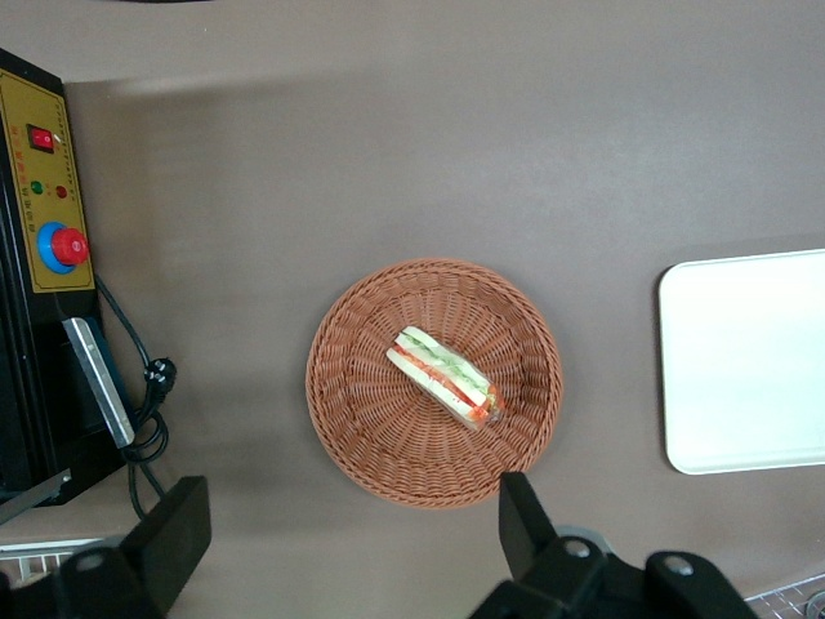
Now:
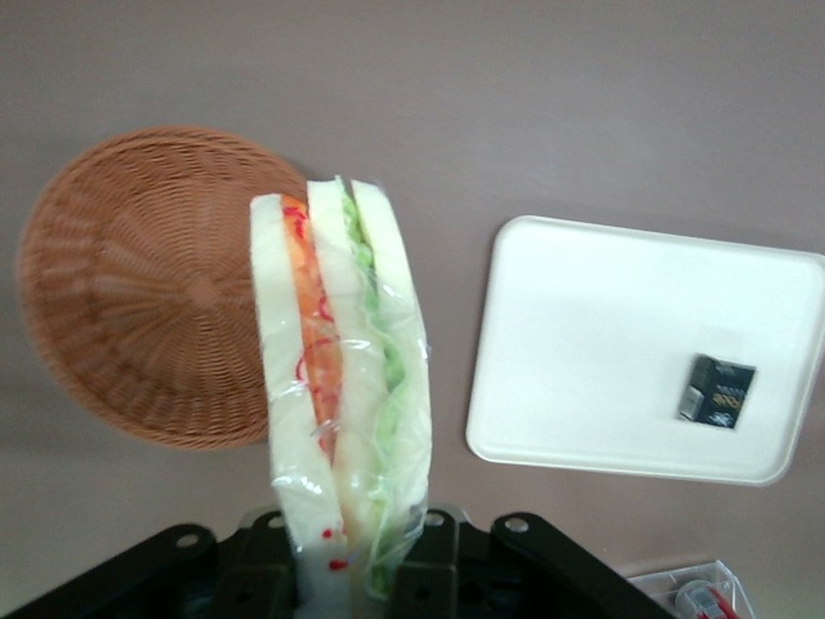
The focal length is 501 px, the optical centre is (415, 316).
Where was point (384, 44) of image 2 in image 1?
[537, 159]
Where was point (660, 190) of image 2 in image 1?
[792, 214]
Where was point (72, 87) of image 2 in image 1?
[314, 248]
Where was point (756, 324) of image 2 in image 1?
out of view
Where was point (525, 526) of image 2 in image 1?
on the gripper
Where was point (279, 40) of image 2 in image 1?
[457, 177]
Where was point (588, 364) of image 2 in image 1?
[762, 374]
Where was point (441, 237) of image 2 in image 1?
[612, 296]
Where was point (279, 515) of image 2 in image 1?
on the gripper
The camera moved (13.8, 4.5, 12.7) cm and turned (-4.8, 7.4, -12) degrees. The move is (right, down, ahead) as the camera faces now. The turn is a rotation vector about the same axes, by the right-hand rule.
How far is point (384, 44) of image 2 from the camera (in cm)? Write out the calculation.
Match in image 1: (537, 159)
Lens distortion: small
Without the rotation = (537, 159) rotated by (4.8, -7.4, 12) degrees = (507, 139)
Disparity in x = 507 - 384 = 123 px
Pixels from centre = 507 - 415 = 92 px
Depth = (focal length · move right - pixels from centre · move ahead) / disparity = (501 · 13.8 - 92 · 12.7) / 123 = (6913.8 - 1168.4) / 123 = 5745.4 / 123 = 46.7 cm
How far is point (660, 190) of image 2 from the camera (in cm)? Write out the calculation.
Match in image 1: (792, 214)
Lens distortion: small
Without the rotation = (792, 214) rotated by (4.8, -7.4, 12) degrees = (719, 249)
Disparity in x = 719 - 660 = 59 px
Pixels from centre = 719 - 415 = 304 px
Depth = (focal length · move right - pixels from centre · move ahead) / disparity = (501 · 13.8 - 304 · 12.7) / 59 = (6913.8 - 3860.8) / 59 = 3053 / 59 = 51.7 cm
